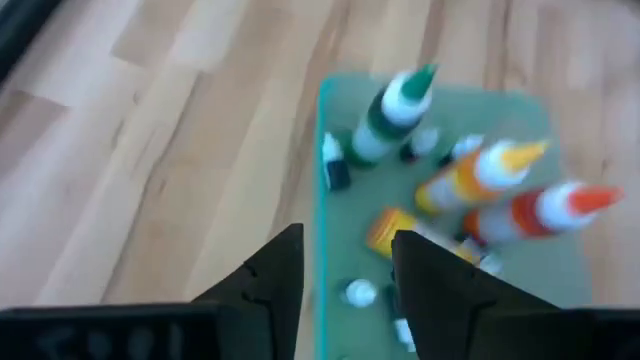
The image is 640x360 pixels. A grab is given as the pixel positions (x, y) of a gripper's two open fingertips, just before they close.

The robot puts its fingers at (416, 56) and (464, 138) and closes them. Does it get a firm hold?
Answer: No

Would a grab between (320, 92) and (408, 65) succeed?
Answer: No

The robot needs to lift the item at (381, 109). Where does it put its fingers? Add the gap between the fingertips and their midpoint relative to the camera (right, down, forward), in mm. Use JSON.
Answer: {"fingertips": [[384, 68], [401, 149]], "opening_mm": 58, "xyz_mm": [45, -49, 209]}

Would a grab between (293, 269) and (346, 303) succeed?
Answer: No

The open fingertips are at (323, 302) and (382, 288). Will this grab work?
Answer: Yes

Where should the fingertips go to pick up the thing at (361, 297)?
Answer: [[350, 318], [356, 265]]

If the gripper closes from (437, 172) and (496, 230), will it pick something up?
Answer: No

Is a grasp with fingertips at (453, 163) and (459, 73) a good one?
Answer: No

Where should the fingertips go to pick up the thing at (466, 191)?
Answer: [[483, 206], [493, 141]]

